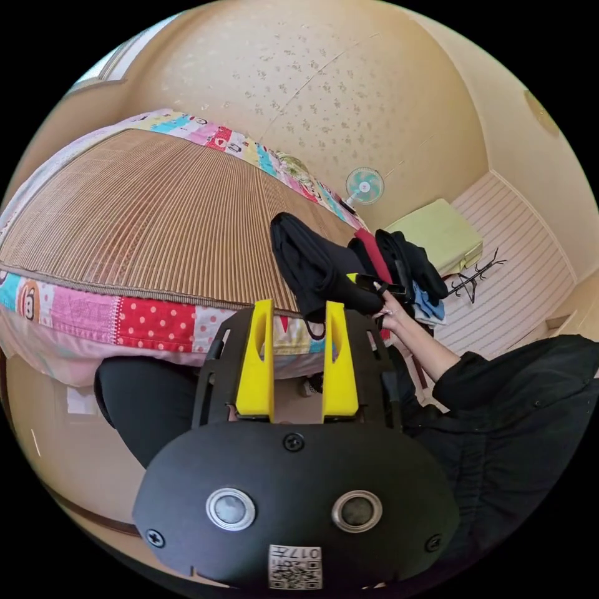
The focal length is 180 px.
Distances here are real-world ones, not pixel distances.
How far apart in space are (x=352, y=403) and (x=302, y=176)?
1.46m

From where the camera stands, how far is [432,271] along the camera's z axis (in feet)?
2.21

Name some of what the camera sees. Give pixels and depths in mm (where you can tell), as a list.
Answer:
- pants (312, 268)
- coat stand (474, 277)
- patchwork quilt (156, 321): 192 mm
- small fan (365, 186): 1377 mm

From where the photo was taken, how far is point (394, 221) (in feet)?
7.35

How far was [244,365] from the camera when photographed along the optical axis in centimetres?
7.6

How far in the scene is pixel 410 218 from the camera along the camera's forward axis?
212.6cm

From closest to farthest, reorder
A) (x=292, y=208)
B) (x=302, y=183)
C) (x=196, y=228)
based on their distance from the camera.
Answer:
(x=196, y=228) → (x=292, y=208) → (x=302, y=183)

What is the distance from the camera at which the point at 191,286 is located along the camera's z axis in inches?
9.48

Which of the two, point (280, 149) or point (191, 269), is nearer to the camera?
point (191, 269)

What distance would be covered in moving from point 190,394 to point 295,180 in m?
1.29

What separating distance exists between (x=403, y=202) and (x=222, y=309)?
2.67 meters

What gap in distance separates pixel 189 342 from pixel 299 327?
211 millimetres

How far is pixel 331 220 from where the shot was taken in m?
0.97

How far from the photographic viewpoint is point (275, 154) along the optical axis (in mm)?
1135

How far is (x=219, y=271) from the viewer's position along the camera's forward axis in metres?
0.29

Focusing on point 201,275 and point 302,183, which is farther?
point 302,183

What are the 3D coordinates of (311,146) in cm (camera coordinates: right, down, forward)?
(8.5, -143.5, 120.5)

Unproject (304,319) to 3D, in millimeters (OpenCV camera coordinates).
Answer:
(6, 27, 369)
